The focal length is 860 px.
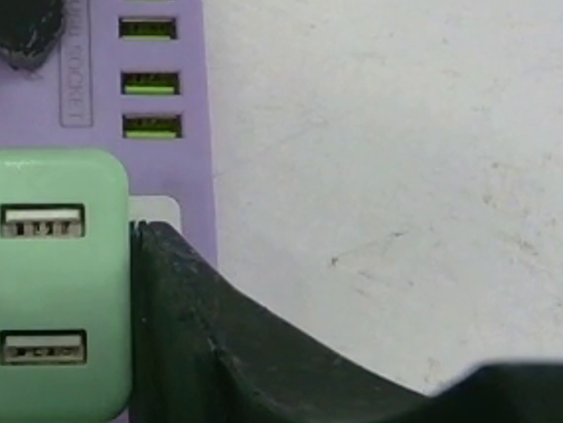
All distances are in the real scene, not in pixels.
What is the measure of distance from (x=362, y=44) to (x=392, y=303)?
6.6cm

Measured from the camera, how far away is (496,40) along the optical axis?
0.801ft

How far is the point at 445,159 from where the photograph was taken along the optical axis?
0.764 ft

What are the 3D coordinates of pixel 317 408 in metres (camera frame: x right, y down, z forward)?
(0.002, 0.015, 0.071)

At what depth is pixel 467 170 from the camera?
0.234m

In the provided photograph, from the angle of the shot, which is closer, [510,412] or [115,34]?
[510,412]

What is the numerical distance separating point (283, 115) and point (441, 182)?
0.141 ft

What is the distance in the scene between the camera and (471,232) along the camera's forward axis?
0.232 meters

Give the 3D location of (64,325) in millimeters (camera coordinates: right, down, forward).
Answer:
(-30, 16, 119)

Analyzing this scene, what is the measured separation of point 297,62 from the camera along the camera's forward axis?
0.737ft

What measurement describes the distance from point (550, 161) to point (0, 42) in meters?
0.149

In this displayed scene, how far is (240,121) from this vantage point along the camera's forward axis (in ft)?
0.711

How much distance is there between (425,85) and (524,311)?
6.0cm

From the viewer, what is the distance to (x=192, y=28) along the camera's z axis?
0.185 meters

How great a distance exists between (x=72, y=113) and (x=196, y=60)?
0.030 meters

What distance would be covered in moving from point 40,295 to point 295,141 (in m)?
0.113

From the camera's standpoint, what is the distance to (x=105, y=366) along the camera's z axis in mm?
120

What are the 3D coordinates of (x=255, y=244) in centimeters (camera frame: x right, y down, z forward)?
(-0.7, 0.8, 21.3)

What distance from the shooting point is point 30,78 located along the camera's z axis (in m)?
0.171
